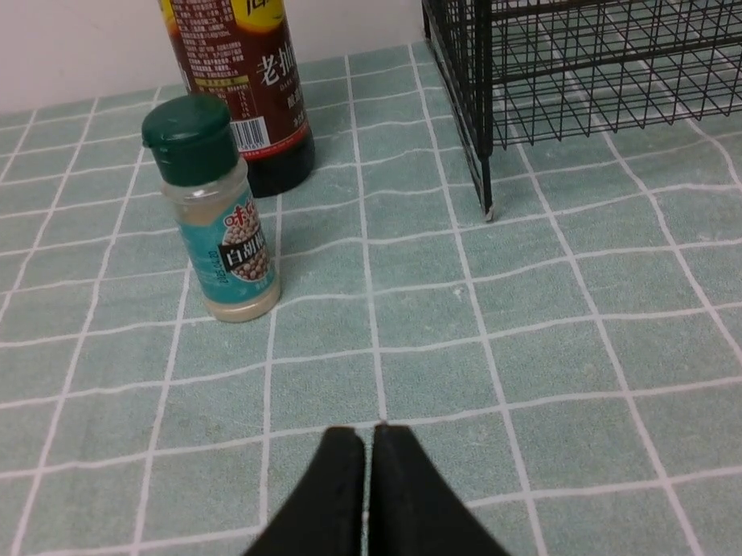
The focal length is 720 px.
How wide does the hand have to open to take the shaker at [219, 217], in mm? 35 millimeters
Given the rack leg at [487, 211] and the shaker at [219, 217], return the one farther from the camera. The rack leg
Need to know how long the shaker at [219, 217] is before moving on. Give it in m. 0.11 meters
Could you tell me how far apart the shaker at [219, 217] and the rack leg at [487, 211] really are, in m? 0.14 meters
